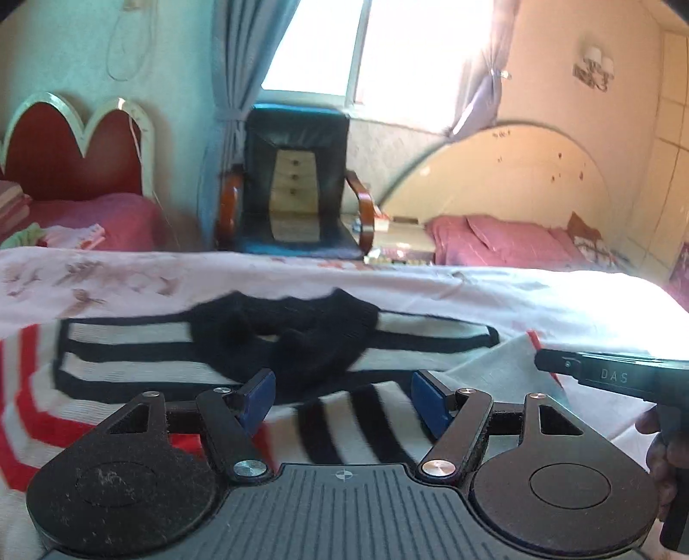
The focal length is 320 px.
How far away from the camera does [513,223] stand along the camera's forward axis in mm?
1652

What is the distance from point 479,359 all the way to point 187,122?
4.988 ft

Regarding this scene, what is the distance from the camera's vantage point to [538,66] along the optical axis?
1.180 metres

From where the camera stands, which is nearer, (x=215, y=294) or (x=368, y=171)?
(x=215, y=294)

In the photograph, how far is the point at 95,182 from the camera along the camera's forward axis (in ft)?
3.758

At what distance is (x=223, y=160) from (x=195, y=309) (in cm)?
116.8

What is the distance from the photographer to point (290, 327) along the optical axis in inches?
10.60

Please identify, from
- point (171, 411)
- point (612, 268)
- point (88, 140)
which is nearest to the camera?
point (171, 411)

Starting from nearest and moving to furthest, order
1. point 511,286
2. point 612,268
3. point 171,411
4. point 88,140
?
point 171,411, point 511,286, point 88,140, point 612,268

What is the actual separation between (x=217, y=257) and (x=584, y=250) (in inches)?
85.49

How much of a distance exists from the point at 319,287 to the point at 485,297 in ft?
0.676

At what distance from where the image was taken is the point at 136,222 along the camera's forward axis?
3.727ft

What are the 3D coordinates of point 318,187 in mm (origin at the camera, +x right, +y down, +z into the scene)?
(-111, -490, 1353)

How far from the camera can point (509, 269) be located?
0.468 meters

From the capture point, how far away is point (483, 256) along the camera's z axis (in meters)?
1.356

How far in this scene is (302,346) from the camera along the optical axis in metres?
0.251

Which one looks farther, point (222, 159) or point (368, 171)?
point (368, 171)

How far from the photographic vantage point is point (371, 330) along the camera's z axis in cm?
28.4

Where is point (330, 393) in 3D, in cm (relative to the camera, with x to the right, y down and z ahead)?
(-0.9, 6.8, 22.4)

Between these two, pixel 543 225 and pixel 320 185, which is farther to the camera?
pixel 543 225

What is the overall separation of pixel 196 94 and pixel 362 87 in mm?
778

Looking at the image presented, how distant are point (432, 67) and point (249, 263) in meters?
1.534

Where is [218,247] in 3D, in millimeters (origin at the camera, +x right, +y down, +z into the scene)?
(-444, -183, 1070)
